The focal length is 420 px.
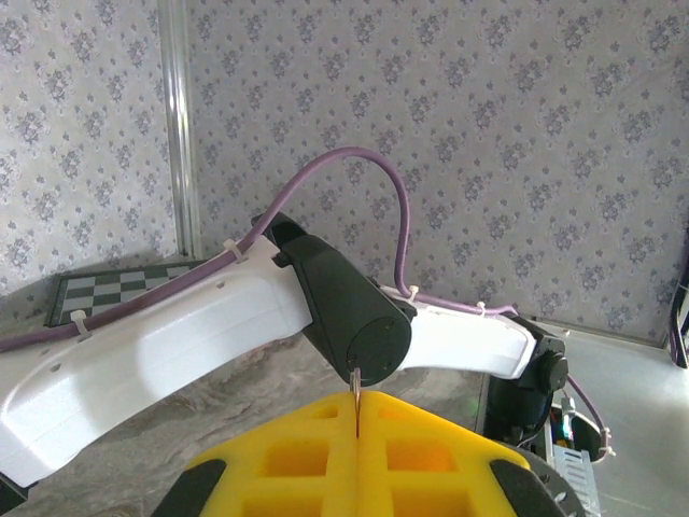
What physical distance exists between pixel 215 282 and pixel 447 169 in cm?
62.0

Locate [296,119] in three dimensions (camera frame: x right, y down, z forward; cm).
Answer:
(-10.8, -28.6, 86.1)

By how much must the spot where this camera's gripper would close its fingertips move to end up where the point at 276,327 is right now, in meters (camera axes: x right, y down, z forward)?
(-0.048, 0.008, 0.173)

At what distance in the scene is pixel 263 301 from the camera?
0.254 m

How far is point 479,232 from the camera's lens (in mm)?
797

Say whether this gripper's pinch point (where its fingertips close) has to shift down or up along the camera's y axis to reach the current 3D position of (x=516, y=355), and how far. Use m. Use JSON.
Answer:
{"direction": "down", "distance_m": 0.064}

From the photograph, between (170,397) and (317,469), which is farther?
(170,397)

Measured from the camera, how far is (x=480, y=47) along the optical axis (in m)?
0.704

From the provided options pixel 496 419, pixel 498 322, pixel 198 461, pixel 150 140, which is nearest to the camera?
pixel 198 461

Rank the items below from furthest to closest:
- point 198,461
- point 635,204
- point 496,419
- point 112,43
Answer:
point 112,43
point 635,204
point 496,419
point 198,461

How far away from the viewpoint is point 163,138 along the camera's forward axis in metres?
0.933

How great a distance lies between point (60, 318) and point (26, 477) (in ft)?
1.558

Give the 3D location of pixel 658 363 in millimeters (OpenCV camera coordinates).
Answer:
(501, 169, 677)

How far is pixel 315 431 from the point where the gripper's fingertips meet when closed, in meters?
0.023

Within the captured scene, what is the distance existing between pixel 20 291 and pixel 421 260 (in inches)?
28.14

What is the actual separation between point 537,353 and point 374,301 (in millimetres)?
263

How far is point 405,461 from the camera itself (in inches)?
2.84

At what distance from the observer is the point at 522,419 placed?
49.2 cm

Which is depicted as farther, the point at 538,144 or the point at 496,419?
the point at 538,144

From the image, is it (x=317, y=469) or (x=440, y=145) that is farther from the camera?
(x=440, y=145)

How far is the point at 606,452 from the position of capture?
489mm

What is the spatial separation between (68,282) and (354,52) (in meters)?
0.654

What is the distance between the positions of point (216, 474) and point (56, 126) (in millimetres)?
845

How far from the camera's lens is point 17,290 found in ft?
2.273

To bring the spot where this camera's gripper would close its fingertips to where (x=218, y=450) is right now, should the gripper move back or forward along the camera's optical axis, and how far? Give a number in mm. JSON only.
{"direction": "back", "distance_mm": 26}

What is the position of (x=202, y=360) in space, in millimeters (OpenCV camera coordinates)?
(-88, 60, 252)

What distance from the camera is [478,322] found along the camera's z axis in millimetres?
396
